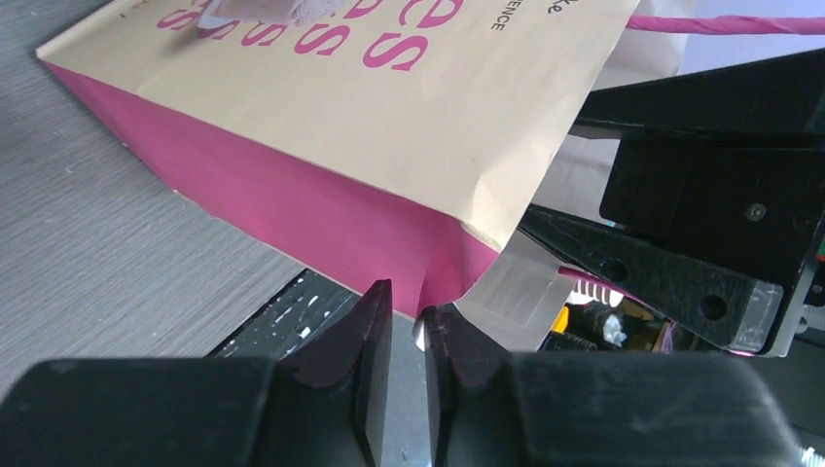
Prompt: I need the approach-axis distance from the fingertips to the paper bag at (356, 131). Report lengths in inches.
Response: 0.7

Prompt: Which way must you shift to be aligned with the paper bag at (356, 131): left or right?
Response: left

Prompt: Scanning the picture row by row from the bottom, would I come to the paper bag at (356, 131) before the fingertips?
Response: no

